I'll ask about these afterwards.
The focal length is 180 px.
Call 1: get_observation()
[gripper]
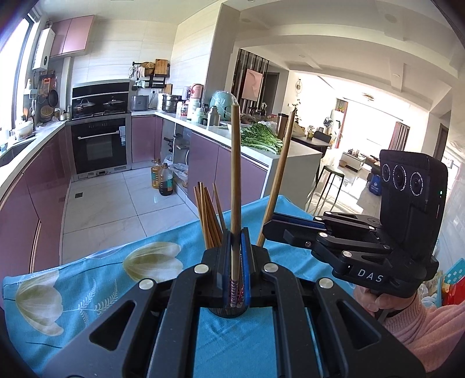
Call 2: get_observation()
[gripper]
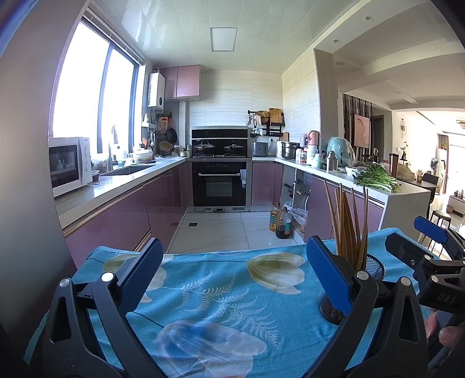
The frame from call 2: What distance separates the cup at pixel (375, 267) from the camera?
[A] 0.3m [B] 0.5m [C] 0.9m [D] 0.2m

[D] 0.2m

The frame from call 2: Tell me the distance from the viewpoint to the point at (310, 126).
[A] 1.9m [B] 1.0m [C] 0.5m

[A] 1.9m

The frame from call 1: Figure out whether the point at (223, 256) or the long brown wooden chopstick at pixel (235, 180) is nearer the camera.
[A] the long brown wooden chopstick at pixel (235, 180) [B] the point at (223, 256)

[B] the point at (223, 256)

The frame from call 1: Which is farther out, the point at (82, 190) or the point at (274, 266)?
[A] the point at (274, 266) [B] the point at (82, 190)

[B] the point at (82, 190)

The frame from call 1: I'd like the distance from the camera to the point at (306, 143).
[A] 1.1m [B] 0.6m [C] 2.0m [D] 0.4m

[C] 2.0m

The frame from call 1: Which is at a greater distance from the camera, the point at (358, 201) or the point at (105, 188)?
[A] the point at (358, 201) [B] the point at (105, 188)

[A] the point at (358, 201)

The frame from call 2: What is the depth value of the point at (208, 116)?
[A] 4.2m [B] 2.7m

[B] 2.7m

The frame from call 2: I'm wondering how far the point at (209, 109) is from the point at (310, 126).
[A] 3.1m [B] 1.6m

[B] 1.6m

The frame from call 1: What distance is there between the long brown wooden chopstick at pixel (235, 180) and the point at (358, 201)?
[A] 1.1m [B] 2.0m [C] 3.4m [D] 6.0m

[C] 3.4m

